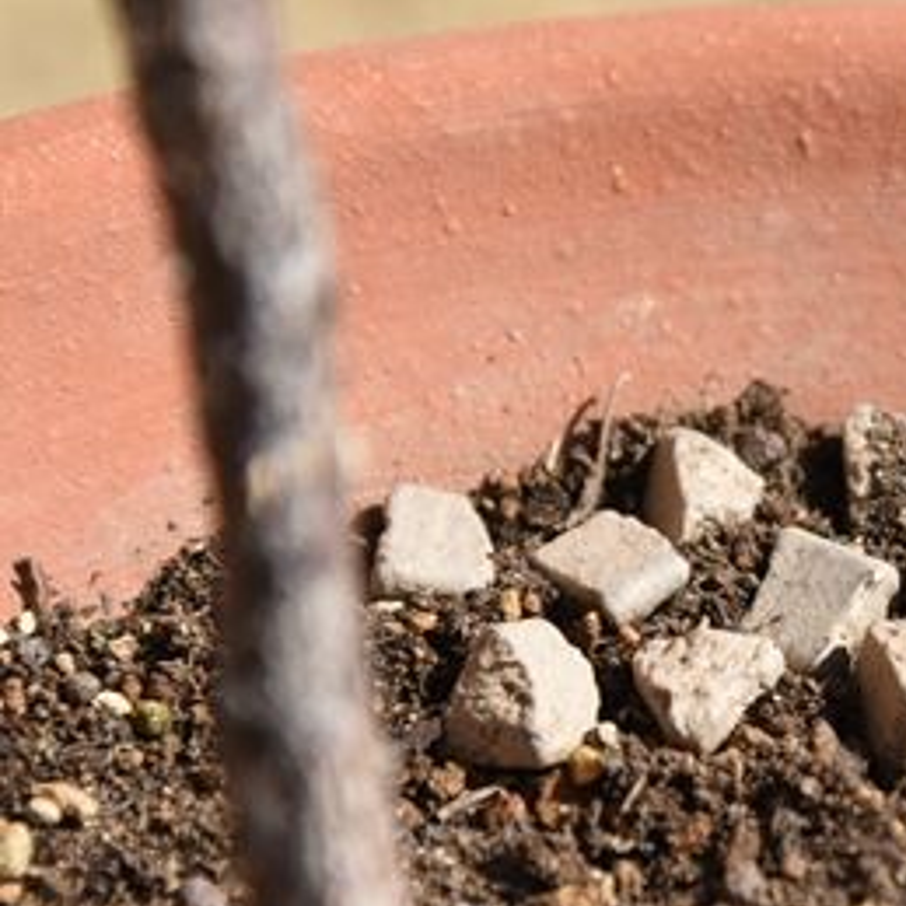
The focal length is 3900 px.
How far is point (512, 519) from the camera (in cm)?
44.8
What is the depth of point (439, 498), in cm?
44.1
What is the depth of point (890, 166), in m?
0.461
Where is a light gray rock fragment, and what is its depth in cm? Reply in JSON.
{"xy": [820, 599], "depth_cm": 43.1}
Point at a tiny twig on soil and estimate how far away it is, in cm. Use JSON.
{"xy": [599, 456], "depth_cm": 45.1}
